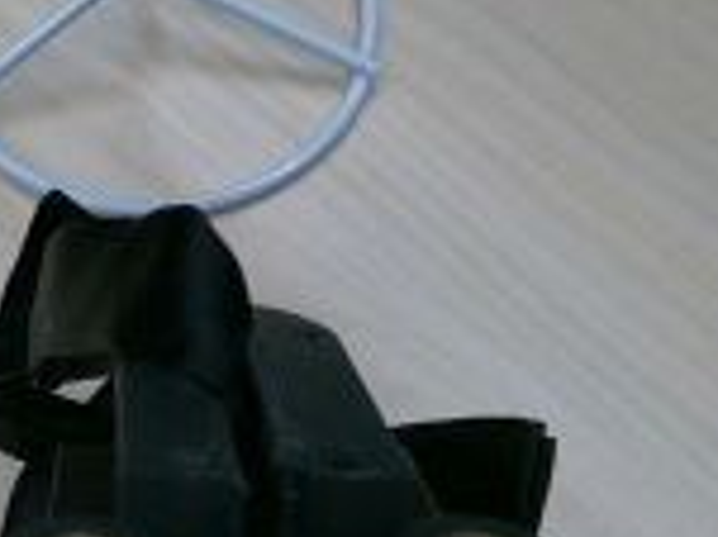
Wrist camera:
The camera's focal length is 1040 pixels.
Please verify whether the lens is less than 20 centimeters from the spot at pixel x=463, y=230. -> no
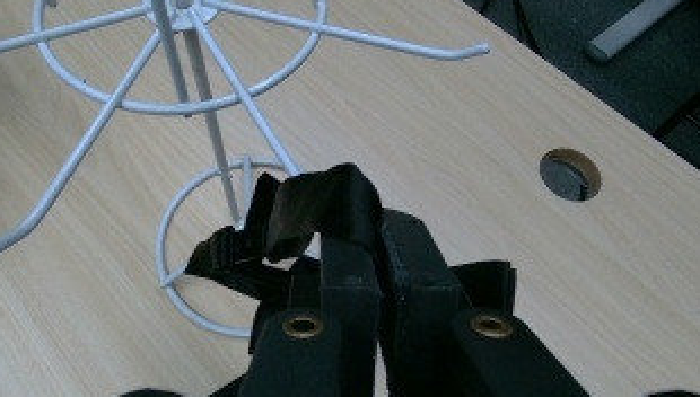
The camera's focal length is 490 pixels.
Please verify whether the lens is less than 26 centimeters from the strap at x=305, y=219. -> yes
